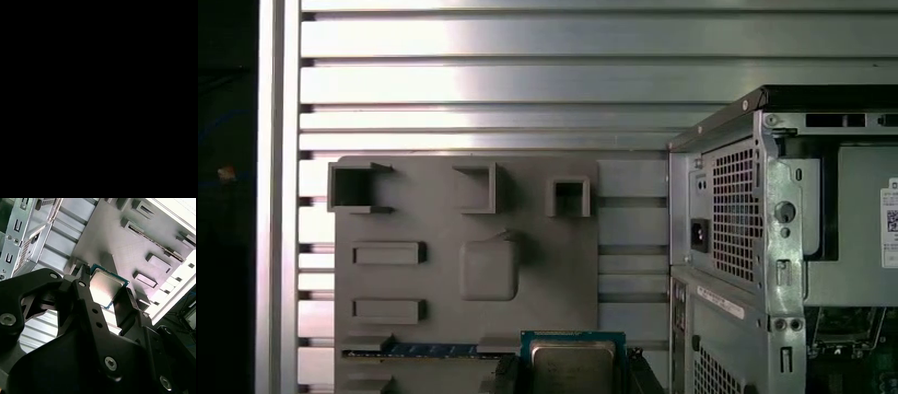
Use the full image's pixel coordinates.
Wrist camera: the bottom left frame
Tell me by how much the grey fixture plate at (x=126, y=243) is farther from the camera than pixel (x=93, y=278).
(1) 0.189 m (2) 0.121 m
1
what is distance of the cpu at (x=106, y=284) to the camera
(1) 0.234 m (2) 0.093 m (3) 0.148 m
3
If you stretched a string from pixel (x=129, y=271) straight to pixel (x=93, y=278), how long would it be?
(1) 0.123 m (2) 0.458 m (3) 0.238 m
3
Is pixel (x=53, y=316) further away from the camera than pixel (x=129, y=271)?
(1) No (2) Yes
2
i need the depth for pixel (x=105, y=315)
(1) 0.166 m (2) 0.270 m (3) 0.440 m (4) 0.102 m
3
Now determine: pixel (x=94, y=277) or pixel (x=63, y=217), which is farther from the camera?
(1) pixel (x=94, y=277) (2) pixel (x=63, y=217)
2
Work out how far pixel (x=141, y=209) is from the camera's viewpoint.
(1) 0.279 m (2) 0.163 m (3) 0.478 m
1
